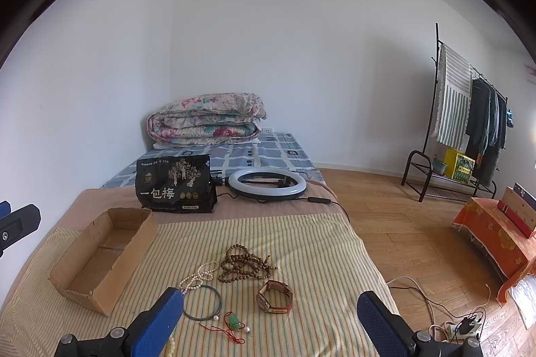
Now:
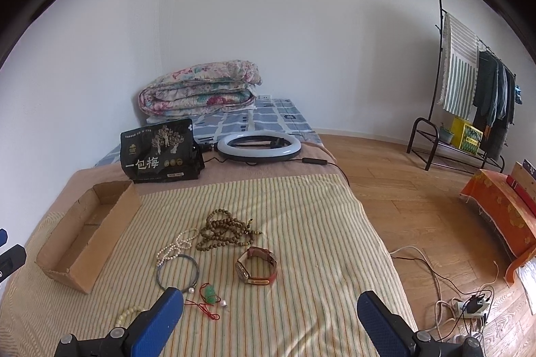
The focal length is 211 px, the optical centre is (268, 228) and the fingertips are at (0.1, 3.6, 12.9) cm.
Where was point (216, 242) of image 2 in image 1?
[237, 275]
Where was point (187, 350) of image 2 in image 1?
out of view
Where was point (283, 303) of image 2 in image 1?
[300, 329]
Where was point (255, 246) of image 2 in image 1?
[272, 280]
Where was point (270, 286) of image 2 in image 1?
[287, 314]
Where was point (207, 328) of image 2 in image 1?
[233, 351]
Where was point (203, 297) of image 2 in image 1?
[228, 324]
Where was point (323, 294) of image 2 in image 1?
[333, 321]
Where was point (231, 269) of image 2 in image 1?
[251, 300]
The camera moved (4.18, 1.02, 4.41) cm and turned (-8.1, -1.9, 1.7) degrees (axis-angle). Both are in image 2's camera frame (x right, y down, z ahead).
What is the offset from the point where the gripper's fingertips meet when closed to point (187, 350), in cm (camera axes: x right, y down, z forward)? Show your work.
Same point in image 1: out of view, so can't triangulate
Estimated depth: about 21.5 cm
Right of the camera: about -10.1 cm
Down from the camera: about 15.2 cm
Offset = (right, down, depth) - fingertips = (-10.1, 15.2, 21.5) - (0.1, 3.6, 12.9) = (-10.2, 11.6, 8.6) cm
Would closing now pinch that exact spot? no
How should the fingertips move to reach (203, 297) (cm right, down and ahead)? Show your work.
Same point in image 1: (228, 324)
Lens distortion: small
With the camera's turn undone = (228, 324) rotated by (8.1, 1.9, -1.7) degrees = (239, 291)
Shift in x = 239 - 203 = 36 px
Pixels from centre = 239 - 268 = -29 px
Depth = (focal length * move right - pixels from centre * move ahead) / shift = (211 * 4.18 - (-29) * 4.41) / 36 = (881.98 - (-127.89)) / 36 = 1009.87 / 36 = 28.1 cm
Right of the camera: about -9.3 cm
Down from the camera: about 9.9 cm
Offset = (right, down, depth) - fingertips = (-9.3, 9.9, 28.1) - (0.1, 3.6, 12.9) = (-9.4, 6.3, 15.2) cm
Would closing now pinch that exact spot? no
